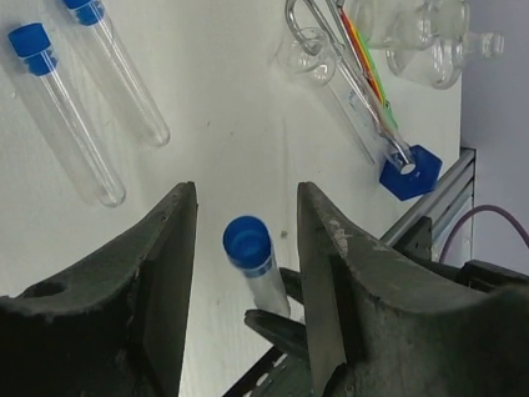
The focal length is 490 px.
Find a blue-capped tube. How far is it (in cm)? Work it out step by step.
Pixel: (92, 171)
Opposite edges: (43, 129), (83, 108)
Apparent size = √((83 − 43)² + (129 − 108)²) = 45 px
Actual size ≈ 1.8 cm
Depth = focal length × actual size ÷ apparent size = 490 × 1.8 ÷ 45 = 19.6 cm
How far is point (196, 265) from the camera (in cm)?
26.8
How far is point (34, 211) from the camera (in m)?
0.191
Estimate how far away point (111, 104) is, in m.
0.215
